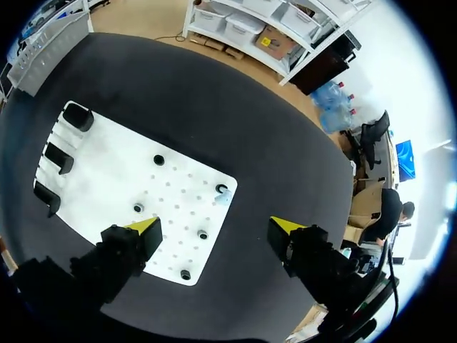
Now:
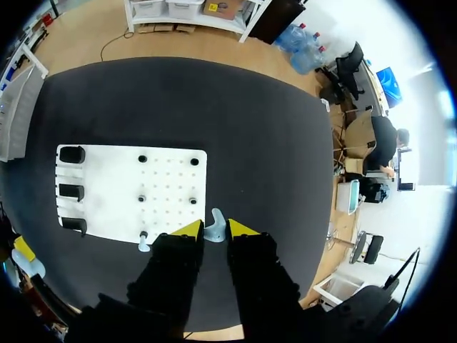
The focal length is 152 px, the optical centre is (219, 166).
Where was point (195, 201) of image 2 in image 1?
[205, 236]
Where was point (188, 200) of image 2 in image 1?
[197, 232]
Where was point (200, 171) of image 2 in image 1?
[223, 202]
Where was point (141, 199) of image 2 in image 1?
[137, 209]
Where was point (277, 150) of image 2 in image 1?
[305, 203]
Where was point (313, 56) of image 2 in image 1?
[343, 117]
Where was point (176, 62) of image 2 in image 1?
[232, 72]
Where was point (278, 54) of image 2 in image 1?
[311, 107]
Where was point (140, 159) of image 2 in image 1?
[155, 159]
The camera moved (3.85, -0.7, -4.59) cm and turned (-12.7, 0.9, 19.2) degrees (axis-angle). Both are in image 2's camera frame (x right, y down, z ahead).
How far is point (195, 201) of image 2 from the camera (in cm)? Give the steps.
Same point in image 1: (205, 236)
Lens distortion: too large to triangulate
Depth: about 22.1 cm
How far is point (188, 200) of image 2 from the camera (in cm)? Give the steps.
Same point in image 1: (197, 232)
Lens distortion: small
Corrected for the turn = (197, 232) rotated by (12.7, -0.9, -19.2) degrees = (212, 199)
Shift in x = 212 - 188 = 24 px
Pixels from centre = 212 - 219 = -7 px
Depth = (focal length * move right - pixels from centre * move ahead) / shift = (152 * 3.85 - (-7) * (-4.59)) / 24 = (585.2 - 32.13) / 24 = 553.07 / 24 = 23.0 cm
